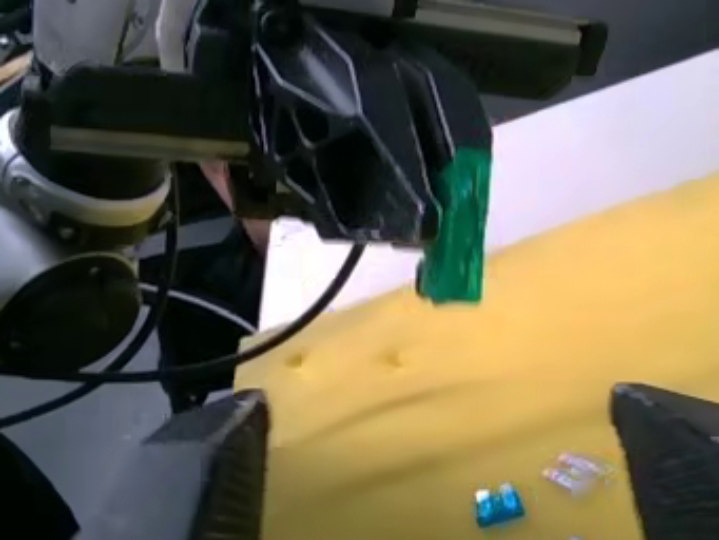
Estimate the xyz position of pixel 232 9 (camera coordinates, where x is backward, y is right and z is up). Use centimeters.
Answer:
(-17.5, -2.6, 5.4)

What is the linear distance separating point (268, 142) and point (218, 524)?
4.24 inches

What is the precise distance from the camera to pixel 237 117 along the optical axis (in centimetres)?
17.2

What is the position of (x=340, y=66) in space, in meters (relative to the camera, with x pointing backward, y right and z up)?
(-0.145, -0.003, 0.035)

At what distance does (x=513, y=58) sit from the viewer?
0.622 ft

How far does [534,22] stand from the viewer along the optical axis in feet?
0.619

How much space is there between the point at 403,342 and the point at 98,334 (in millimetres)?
162

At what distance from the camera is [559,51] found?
190 mm

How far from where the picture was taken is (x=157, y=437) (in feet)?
0.255

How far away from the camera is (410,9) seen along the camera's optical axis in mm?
172

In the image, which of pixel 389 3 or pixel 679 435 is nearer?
pixel 679 435

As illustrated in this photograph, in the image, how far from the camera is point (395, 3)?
0.170 m

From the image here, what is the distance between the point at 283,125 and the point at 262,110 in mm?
12

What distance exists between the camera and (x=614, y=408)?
0.345 feet

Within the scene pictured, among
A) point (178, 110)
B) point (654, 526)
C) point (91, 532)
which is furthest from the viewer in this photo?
point (178, 110)

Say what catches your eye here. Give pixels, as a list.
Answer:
- green fuse (458, 230)

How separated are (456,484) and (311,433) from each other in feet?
0.294

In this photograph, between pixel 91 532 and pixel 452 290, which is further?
pixel 452 290
